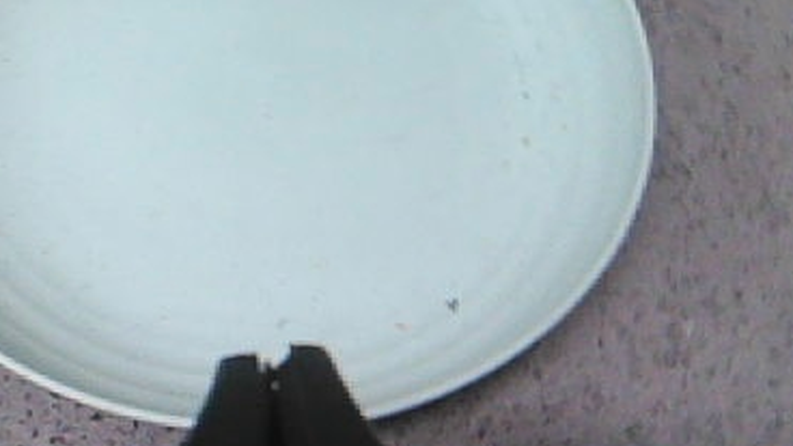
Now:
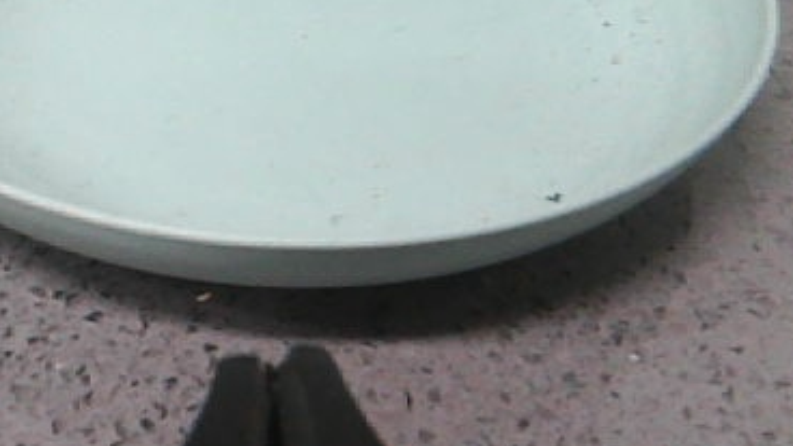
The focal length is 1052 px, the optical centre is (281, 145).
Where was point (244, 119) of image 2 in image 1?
[213, 212]
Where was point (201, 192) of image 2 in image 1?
[177, 295]
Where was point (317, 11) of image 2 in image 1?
[279, 77]
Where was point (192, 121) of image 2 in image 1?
[170, 215]
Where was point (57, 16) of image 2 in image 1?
[53, 85]
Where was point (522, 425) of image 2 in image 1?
out of view
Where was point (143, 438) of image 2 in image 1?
out of view
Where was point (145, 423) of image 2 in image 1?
out of view
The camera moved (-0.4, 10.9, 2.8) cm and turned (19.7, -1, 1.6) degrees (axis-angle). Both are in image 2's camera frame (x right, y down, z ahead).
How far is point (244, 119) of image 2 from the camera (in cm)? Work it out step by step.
In image 1: (213, 212)
Lens distortion: small
Without the rotation = (213, 212) rotated by (-19.7, 1, -1.6) degrees = (234, 601)
Shift in y = 601 - 119 = 482 px
Pixels from centre = 601 - 145 = 456 px
Depth = (focal length * move down - pixels from centre * move ahead) / shift = (1052 * 10.9 - 456 * 2.8) / 482 = (11466.8 - 1276.8) / 482 = 10190 / 482 = 21.1 cm
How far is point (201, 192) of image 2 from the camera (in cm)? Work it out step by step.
In image 1: (177, 295)
Lens distortion: small
Without the rotation = (177, 295) rotated by (-19.7, 1, -1.6) degrees = (195, 702)
Shift in y = 702 - 192 = 510 px
Pixels from centre = 702 - 145 = 557 px
Depth = (focal length * move down - pixels from centre * move ahead) / shift = (1052 * 10.9 - 557 * 2.8) / 510 = (11466.8 - 1559.6) / 510 = 9907.2 / 510 = 19.4 cm
